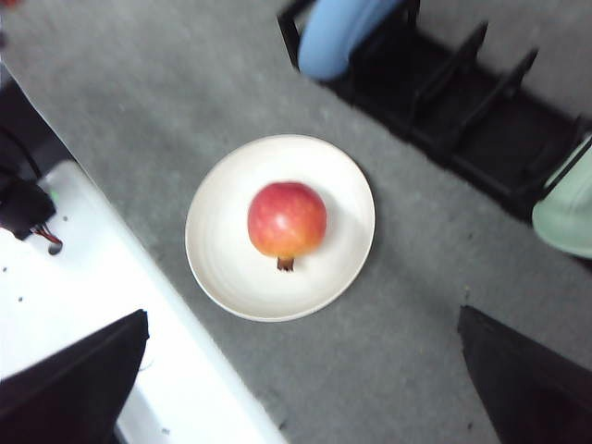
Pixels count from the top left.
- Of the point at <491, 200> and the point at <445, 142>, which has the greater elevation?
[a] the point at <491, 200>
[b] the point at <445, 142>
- [b]
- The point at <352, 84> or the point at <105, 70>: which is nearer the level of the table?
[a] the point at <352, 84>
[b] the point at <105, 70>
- [b]
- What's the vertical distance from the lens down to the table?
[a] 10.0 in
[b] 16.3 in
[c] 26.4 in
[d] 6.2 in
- [b]
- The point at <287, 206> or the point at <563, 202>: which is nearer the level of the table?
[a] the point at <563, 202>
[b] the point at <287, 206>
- [a]
